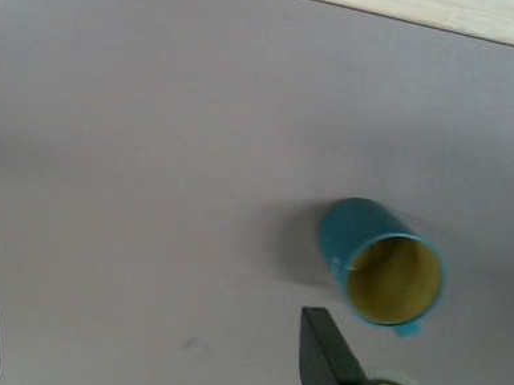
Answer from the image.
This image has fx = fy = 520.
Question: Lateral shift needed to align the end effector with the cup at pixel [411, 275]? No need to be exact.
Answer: Maybe 21 cm right.

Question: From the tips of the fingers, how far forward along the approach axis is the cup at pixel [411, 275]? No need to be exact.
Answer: 27 cm in the pointing direction.

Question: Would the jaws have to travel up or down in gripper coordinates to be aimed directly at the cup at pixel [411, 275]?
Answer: The gripper should go down.

